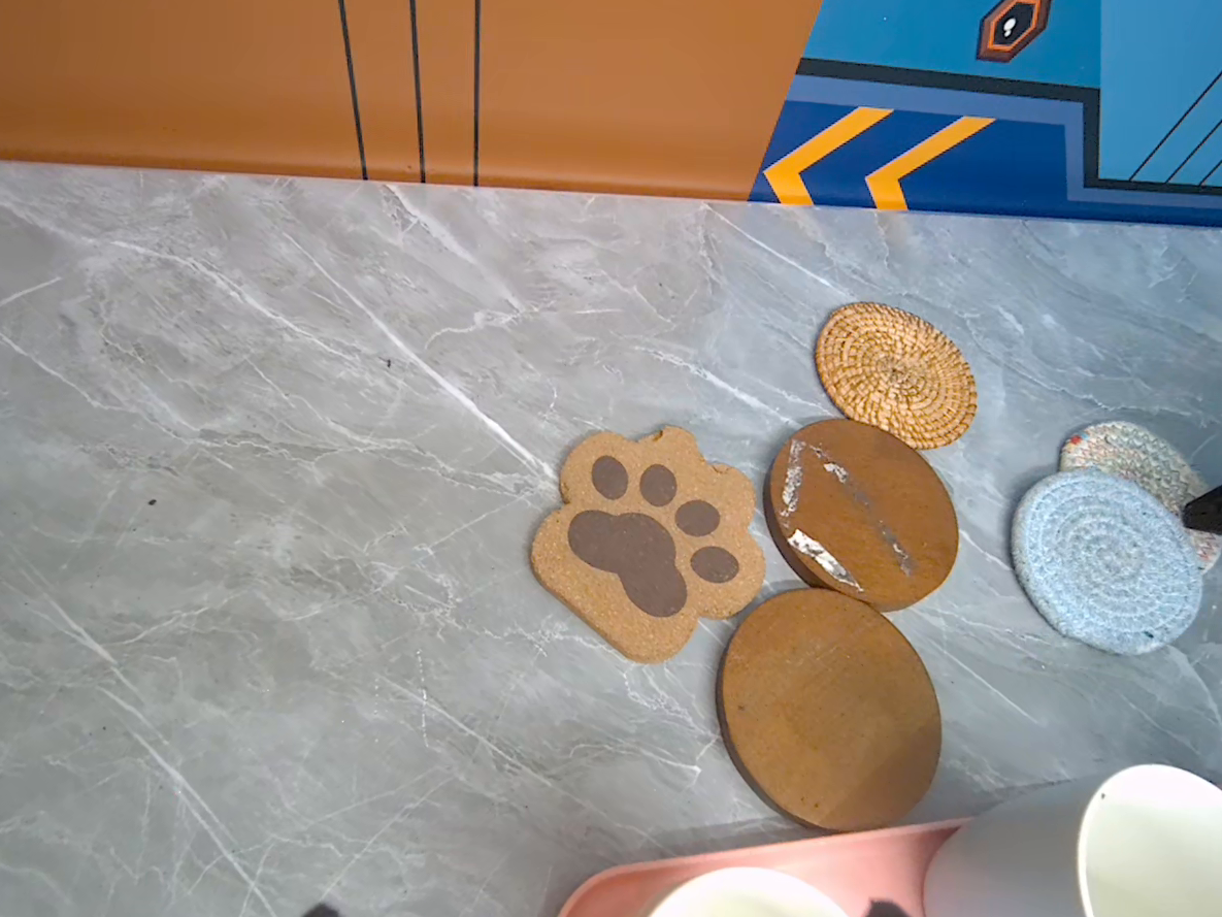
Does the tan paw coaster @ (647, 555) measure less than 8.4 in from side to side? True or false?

true

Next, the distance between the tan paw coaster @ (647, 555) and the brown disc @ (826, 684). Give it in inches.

4.1

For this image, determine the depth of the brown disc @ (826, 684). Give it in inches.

13.2

